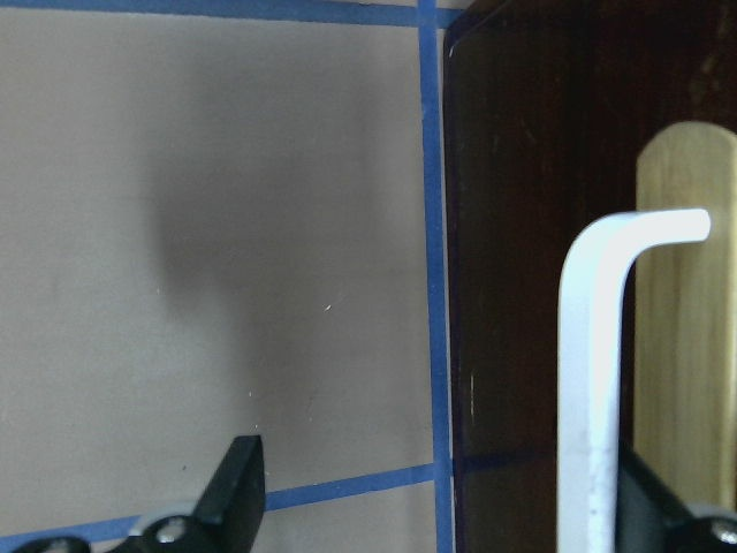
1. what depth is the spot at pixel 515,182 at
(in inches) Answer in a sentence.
The z-distance from the camera to the spot at pixel 515,182 is 8.4 in.
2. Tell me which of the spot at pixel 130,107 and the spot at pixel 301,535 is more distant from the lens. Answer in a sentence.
For the spot at pixel 130,107 versus the spot at pixel 301,535, the deeper object is the spot at pixel 301,535.
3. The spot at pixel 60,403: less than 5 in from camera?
no
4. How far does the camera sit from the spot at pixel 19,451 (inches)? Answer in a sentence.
The camera depth at the spot at pixel 19,451 is 9.2 in.
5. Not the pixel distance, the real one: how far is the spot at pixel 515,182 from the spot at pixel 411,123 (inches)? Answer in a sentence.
The real-world distance between the spot at pixel 515,182 and the spot at pixel 411,123 is approximately 3.2 in.
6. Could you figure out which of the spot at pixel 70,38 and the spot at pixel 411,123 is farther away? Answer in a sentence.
For the spot at pixel 70,38 versus the spot at pixel 411,123, the deeper object is the spot at pixel 411,123.
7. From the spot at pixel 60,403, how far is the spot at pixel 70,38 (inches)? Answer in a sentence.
The spot at pixel 70,38 lies at a distance from the spot at pixel 60,403 of about 6.3 in.
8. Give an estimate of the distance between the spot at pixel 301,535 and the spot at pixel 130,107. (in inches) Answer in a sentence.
distance from the spot at pixel 301,535 to the spot at pixel 130,107 is roughly 8.8 in
